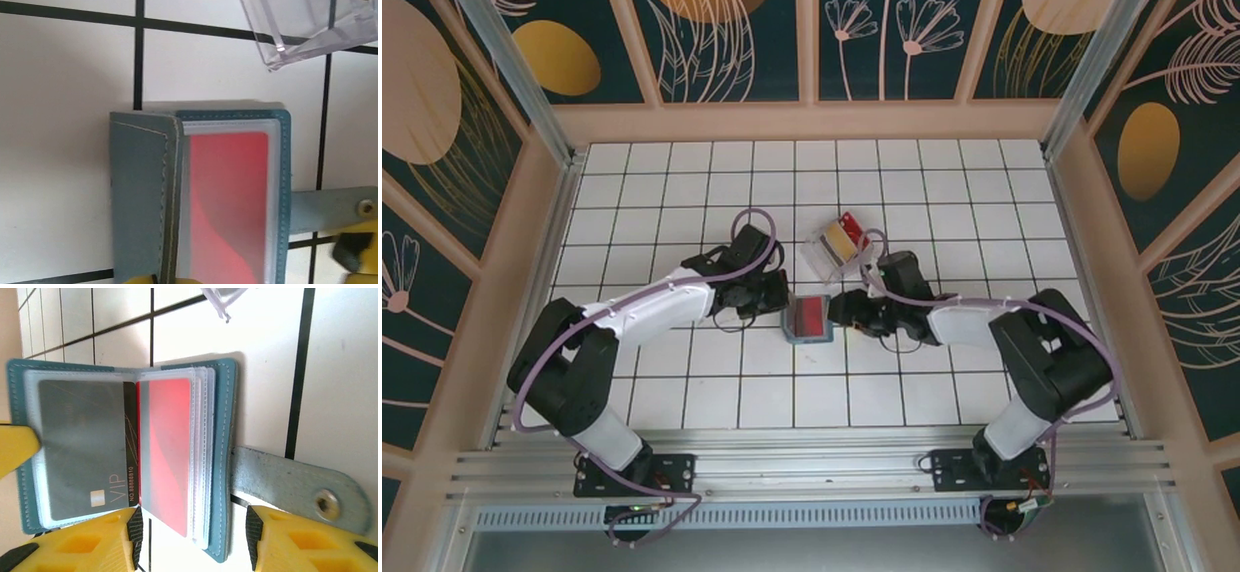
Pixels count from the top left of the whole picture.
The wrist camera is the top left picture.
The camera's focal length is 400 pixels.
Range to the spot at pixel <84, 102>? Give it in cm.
14.5 centimeters

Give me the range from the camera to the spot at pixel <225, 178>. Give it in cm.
16.2 centimeters

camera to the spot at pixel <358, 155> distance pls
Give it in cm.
21.8 centimeters

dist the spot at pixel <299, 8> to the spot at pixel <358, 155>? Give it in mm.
85 millimeters

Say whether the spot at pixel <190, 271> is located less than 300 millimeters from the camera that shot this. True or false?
true

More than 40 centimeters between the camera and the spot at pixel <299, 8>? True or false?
false

